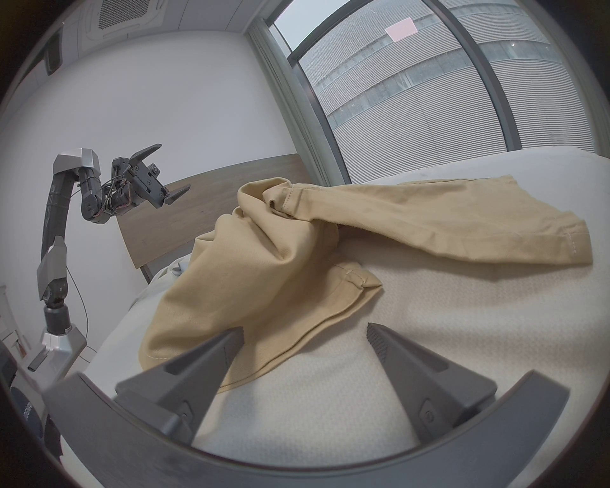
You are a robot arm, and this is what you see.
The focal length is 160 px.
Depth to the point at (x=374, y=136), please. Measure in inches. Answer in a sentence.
The camera is separated from the point at (x=374, y=136) by 47.3 in.
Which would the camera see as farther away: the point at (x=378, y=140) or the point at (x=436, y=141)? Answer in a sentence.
Seen from the camera, of the point at (x=378, y=140) and the point at (x=436, y=141) the further one is the point at (x=378, y=140).
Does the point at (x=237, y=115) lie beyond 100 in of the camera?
Nope.
